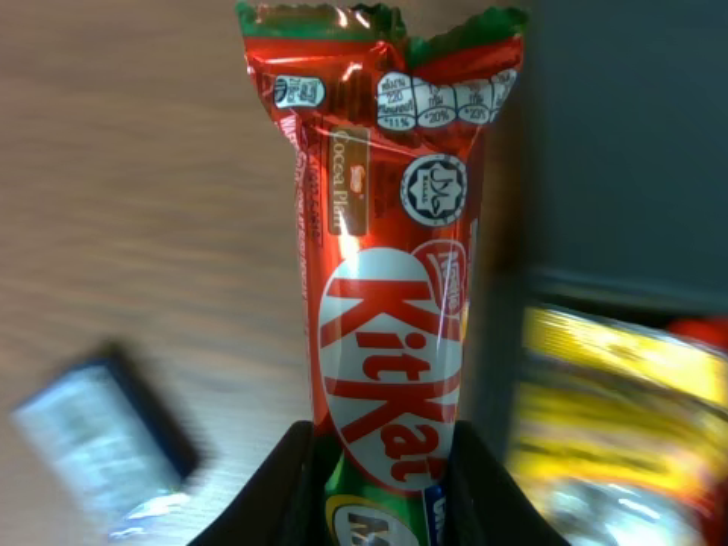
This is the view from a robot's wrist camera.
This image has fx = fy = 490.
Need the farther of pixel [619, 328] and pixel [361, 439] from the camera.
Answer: pixel [619, 328]
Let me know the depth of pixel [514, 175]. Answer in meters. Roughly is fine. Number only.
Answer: 0.25
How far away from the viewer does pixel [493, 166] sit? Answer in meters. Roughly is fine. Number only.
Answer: 0.25
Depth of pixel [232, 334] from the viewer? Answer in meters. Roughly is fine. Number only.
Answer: 0.25
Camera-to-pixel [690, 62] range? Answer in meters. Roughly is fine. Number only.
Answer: 0.23
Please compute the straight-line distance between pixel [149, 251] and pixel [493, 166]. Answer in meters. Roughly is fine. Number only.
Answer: 0.18
